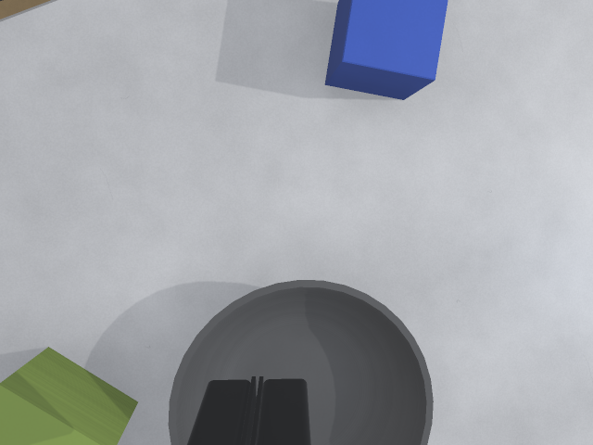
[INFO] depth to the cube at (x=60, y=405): 0.19 m
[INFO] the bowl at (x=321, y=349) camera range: 0.23 m
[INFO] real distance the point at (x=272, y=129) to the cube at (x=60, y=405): 0.14 m
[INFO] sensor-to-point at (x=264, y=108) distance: 0.23 m
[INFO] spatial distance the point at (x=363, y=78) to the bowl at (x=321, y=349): 0.12 m
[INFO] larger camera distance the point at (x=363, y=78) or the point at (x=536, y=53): the point at (x=536, y=53)
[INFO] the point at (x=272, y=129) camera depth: 0.23 m
